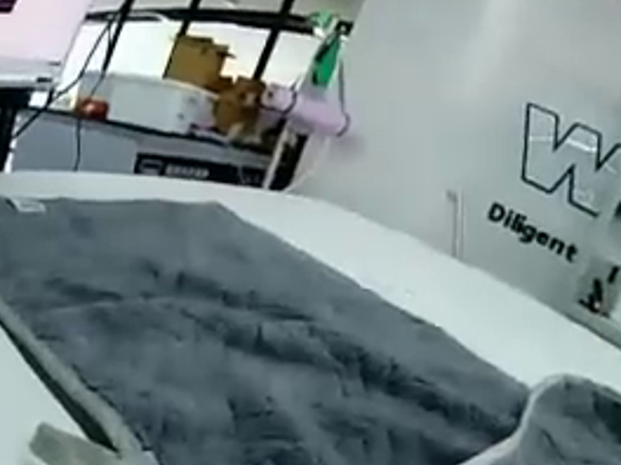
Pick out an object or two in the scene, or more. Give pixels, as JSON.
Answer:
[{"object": "monitor", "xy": [29, 1]}]

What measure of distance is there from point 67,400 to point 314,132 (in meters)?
2.478

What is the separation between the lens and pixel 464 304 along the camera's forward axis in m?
0.610

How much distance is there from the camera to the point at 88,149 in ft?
7.263

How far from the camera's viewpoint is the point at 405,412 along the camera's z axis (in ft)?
0.761

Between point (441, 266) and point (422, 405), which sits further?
point (441, 266)

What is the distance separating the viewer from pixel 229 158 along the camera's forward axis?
256.7cm

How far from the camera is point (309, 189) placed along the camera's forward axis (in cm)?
291.0

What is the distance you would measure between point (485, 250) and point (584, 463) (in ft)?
8.339

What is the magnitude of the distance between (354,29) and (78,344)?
2.940 metres

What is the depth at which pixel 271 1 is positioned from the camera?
3.934 metres

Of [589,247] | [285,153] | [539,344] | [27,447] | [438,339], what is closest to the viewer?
[27,447]

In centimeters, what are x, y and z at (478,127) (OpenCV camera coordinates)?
(90.0, -63.3, 263.9)

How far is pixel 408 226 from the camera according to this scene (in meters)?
2.759

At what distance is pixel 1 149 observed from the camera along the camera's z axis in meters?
0.751

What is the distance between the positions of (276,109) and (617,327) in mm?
1791

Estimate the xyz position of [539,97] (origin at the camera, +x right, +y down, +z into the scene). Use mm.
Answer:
(1207, -835, 2491)

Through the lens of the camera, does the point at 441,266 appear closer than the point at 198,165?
Yes
